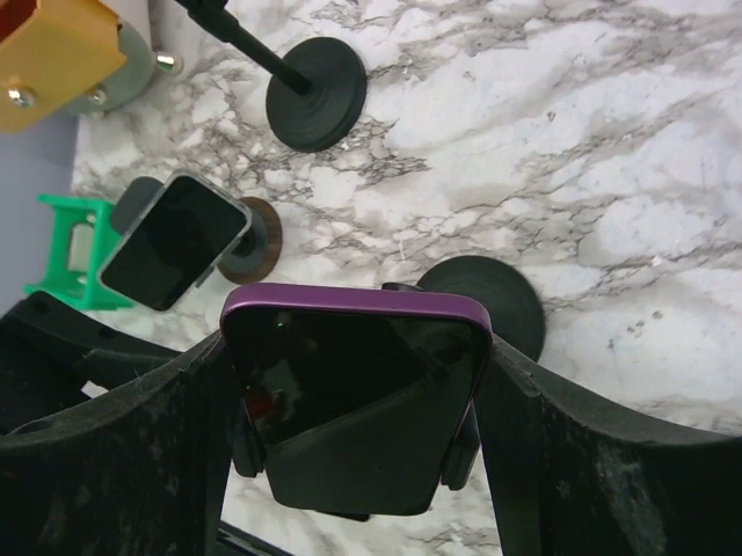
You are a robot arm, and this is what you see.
does moving the purple-cased phone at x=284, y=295 to the phone stand at x=318, y=86 mean bringing it closer to the camera or farther from the camera? Answer: farther
quick check: the phone stand at x=318, y=86 to the left of gripper? Answer: yep
Direction in the image for moving the purple-cased phone to the phone stand at x=318, y=86? Answer up or down. Answer: up
From the gripper, is the purple-cased phone toward the left or right edge of the image? Answer: left
